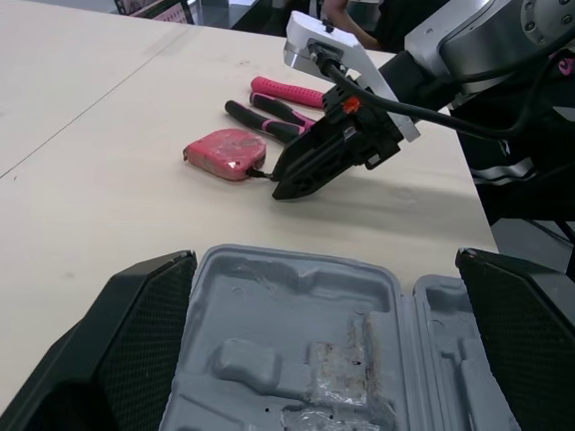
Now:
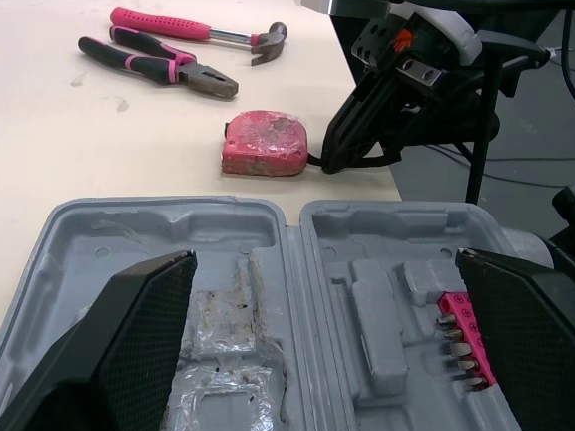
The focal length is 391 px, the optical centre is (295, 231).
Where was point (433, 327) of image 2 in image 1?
hidden
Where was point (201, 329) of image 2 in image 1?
[320, 377]
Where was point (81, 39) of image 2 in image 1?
[227, 102]
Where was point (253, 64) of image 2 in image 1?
hidden
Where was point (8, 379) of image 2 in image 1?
hidden
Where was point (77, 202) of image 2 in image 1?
[227, 246]
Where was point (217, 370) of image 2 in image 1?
[331, 417]
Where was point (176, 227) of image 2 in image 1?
[302, 281]
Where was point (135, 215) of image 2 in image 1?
[269, 263]
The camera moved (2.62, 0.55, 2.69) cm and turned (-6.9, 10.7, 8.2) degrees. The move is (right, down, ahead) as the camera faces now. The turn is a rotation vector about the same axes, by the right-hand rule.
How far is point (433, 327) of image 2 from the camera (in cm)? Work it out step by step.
Same point in image 1: hidden, so can't triangulate
Depth by eye ≈ 18.8 cm
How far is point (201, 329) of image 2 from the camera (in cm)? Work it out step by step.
Same point in image 1: (320, 377)
Lens distortion: small
With the camera's turn undone = (320, 377) rotated by (6.9, -10.7, -8.2) degrees = (264, 326)
Parallax in x = 264 − 201 = 63 px
Pixels from centre = 264 − 295 = -31 px
Depth = (focal length × move right − pixels from centre × move ahead) / parallax = (391 × 2.62 − (-31) × 2.69) / 63 = (1024.42 − (-83.39)) / 63 = 1107.81 / 63 = 17.6 cm
